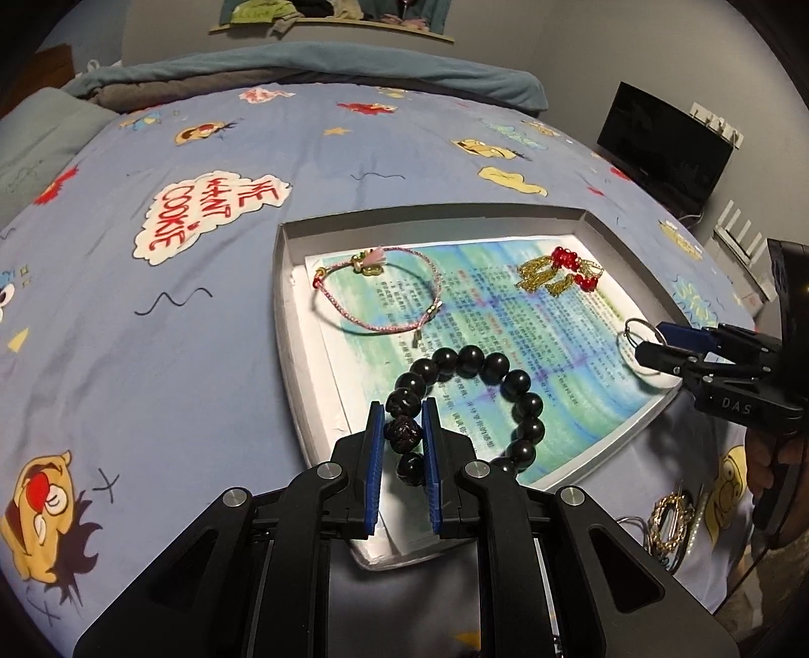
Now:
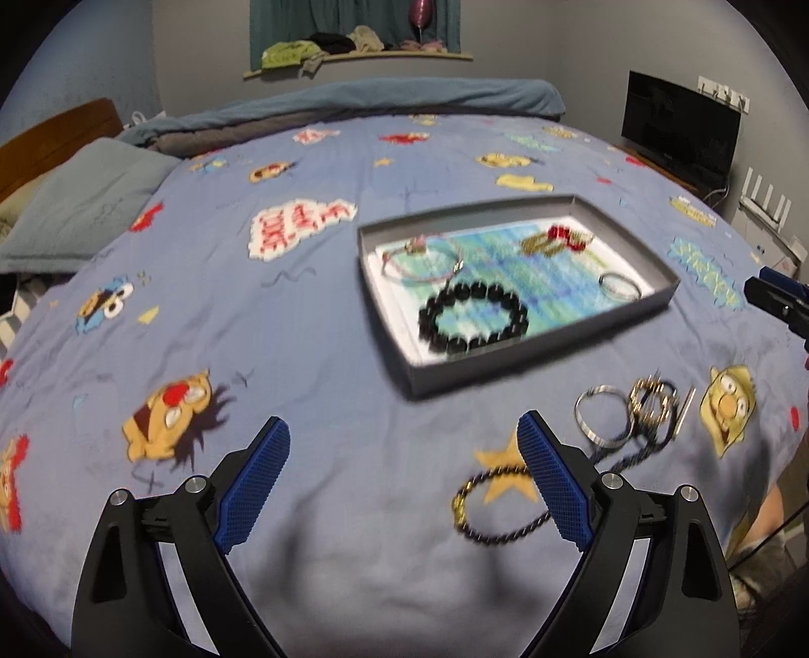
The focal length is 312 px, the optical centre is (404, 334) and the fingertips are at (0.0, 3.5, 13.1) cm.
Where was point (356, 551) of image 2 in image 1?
out of view
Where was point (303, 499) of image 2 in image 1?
out of view
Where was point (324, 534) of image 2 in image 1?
out of view
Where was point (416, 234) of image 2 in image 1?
[370, 241]
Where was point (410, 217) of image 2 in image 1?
[363, 212]
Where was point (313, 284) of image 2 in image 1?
[207, 317]
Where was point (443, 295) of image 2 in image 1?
[421, 372]
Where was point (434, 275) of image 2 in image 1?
[394, 317]
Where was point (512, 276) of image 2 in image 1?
[512, 326]
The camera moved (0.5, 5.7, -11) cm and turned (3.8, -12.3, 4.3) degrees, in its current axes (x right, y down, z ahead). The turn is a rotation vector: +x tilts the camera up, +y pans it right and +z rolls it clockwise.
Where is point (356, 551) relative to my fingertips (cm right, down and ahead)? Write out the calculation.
Match in image 1: out of view, so can't triangulate
Estimated depth: about 13.6 cm
Right of the camera: about -2.6 cm
Down from the camera: about 11.6 cm
Offset = (right, down, depth) - fingertips = (-2.6, 11.6, 13.6) - (0.0, 3.5, 13.1) = (-2.6, 8.1, 0.5) cm
Would closing now pinch that exact spot? no
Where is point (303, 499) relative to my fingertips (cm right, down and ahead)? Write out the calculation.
Match in image 1: out of view, so can't triangulate
Estimated depth: about 15.3 cm
Right of the camera: about -5.8 cm
Down from the camera: about 9.4 cm
Offset = (right, down, depth) - fingertips = (-5.8, 9.4, 15.3) - (0.0, 3.5, 13.1) = (-5.8, 5.9, 2.2) cm
Would closing now pinch that exact spot? no
